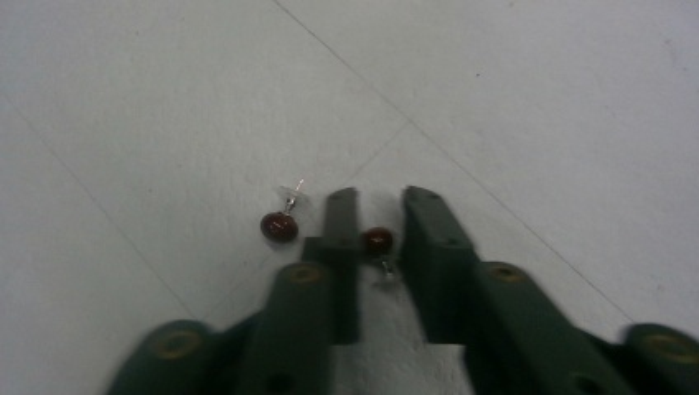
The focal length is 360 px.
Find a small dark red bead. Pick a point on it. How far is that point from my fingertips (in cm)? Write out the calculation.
Where the fingertips would meet: at (377, 218), depth ≈ 11.2 cm
Small dark red bead: at (277, 224), depth ≈ 10.7 cm
Forward = object depth − fingertip depth = 10.7 − 11.2 = -0.5 cm
Right of the fingertips ≈ -3.0 cm
Down from the fingertips ≈ 0.2 cm
Distance = √(forward² + right² + down²) = √((-0.5)² + (-3.0)² + 0.2²) = 3.0 cm
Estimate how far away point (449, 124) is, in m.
0.12
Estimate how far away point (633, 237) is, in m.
0.11
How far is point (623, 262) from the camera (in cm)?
11.2
